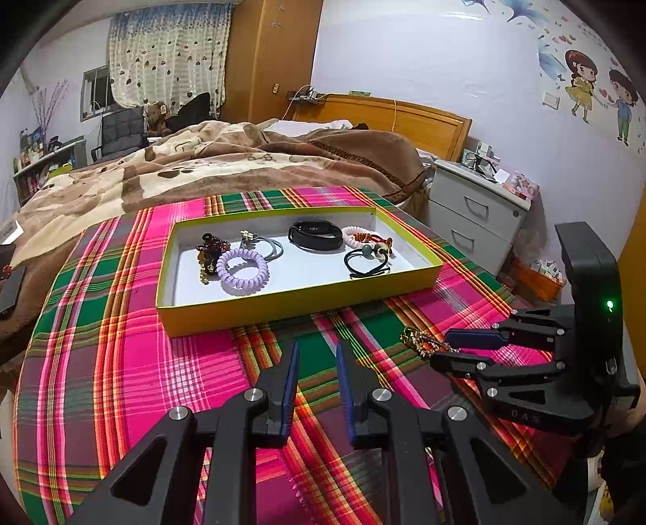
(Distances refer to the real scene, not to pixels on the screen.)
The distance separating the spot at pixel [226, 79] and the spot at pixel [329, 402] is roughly 2754 millimeters.
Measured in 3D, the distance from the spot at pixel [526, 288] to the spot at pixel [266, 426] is 1248 millimeters.
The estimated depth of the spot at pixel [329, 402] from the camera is 153 millimeters.
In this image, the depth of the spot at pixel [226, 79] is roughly 1700 millimeters.
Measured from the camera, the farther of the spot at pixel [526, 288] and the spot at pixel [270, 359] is the spot at pixel [526, 288].
